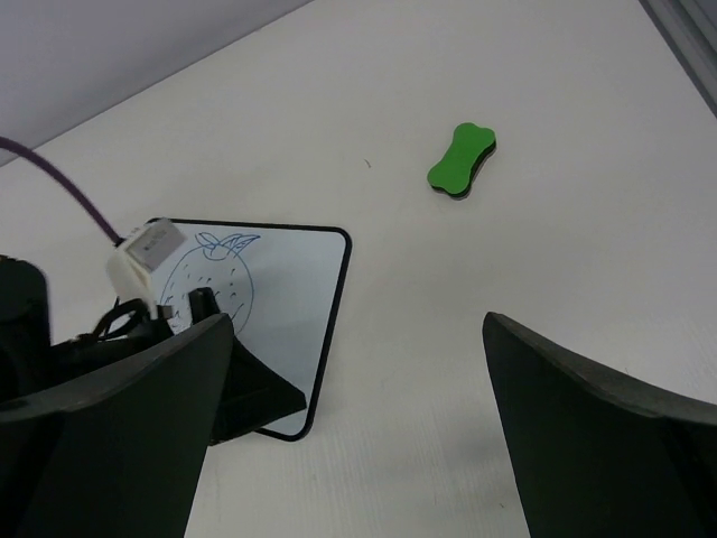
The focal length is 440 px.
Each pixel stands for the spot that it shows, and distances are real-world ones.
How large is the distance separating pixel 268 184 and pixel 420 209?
0.191 meters

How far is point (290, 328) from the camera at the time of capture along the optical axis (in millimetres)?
438

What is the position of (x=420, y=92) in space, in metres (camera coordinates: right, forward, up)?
(0.066, 0.472, 0.198)

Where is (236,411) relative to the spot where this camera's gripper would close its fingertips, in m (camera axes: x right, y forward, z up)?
(-0.081, 0.142, -0.074)

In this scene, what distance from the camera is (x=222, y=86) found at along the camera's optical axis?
0.603 meters

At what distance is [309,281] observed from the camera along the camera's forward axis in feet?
1.467

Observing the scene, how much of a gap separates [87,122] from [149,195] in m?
0.238

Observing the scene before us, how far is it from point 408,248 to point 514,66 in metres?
0.217

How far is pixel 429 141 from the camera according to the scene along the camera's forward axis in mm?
448

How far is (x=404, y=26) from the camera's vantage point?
513mm

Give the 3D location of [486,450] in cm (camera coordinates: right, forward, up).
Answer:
(9.9, 33.9, -13.6)

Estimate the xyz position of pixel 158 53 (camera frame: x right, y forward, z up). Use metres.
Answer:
(-0.296, 0.637, 0.326)

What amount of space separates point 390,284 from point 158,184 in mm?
370

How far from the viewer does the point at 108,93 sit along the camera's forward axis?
682mm

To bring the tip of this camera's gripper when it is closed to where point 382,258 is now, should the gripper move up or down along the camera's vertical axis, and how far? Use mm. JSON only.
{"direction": "up", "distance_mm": 34}

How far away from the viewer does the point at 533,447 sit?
108 mm

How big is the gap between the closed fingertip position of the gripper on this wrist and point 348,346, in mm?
265

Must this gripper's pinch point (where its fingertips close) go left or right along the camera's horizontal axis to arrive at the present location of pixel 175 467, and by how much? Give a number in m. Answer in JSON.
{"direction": "left", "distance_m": 0.045}

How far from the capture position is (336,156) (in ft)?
1.597

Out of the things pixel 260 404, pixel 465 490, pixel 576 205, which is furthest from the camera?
pixel 576 205

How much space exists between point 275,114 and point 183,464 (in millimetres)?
503

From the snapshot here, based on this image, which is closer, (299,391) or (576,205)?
(299,391)

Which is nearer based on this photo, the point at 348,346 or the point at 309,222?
the point at 348,346

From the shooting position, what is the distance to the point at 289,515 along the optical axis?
1.247 feet

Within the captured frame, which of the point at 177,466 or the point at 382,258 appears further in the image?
the point at 382,258

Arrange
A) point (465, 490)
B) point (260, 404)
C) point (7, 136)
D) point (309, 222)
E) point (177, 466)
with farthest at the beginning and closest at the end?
point (7, 136)
point (309, 222)
point (465, 490)
point (260, 404)
point (177, 466)
